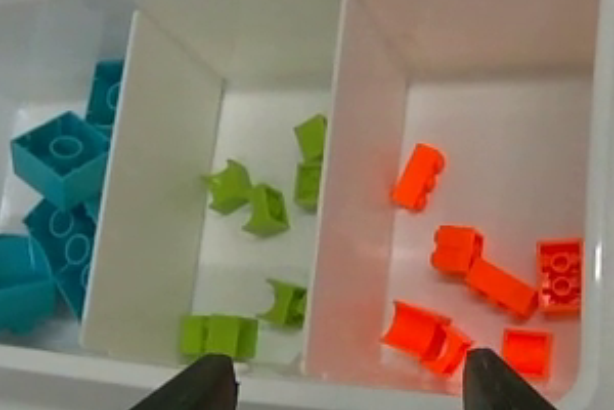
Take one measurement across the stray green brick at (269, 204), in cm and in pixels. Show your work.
Physical size ≈ 2.0 cm
Edge pixels: (264, 237), (273, 186)
Size in the image = √((273 - 264)² + (237 - 186)²) = 52 px
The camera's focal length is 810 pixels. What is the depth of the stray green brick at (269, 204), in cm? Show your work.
Depth = focal length · physical size / size in the image = 810 · 2.0 / 52 = 31.2 cm
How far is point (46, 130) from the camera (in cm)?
34.2
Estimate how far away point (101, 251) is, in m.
0.283
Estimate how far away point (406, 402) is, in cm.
20.3
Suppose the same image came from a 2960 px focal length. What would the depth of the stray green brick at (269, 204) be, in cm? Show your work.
Depth = focal length · physical size / size in the image = 2960 · 2.0 / 52 = 113.8 cm
